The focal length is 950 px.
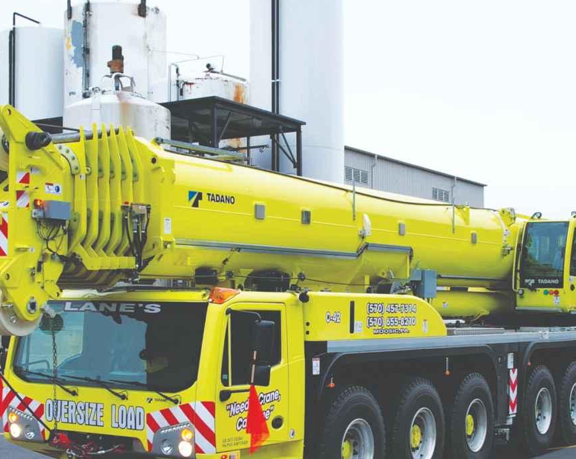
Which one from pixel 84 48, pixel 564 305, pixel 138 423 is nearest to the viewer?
pixel 138 423

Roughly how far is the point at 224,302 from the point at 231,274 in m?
1.42

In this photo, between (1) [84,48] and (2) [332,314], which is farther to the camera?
(1) [84,48]

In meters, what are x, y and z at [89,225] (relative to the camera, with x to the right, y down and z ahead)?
(-1.71, -0.04, 8.21)

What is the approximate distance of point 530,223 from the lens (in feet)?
49.2

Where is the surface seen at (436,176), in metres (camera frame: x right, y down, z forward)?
(7.05, -2.52, 45.01)

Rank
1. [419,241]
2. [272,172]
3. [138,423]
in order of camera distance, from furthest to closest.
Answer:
[419,241], [272,172], [138,423]

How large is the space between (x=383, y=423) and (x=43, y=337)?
3.50 metres

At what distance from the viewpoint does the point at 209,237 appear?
898 cm

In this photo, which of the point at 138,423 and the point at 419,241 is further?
the point at 419,241

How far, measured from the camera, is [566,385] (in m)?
14.0

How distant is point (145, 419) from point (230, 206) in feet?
7.60

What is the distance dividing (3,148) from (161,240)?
1.58 metres

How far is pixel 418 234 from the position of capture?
1215 cm

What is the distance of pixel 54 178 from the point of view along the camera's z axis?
7.91 m

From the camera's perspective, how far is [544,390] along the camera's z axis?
1348 cm

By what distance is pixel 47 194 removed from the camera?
25.7 feet

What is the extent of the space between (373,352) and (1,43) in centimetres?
1993

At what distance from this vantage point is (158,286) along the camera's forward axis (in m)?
9.06

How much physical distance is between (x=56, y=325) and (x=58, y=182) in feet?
5.01

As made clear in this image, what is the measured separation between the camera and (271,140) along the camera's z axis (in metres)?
20.6

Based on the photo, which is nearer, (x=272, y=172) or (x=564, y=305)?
(x=272, y=172)

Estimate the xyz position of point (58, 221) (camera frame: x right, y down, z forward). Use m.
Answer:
(-1.90, -0.07, 7.90)
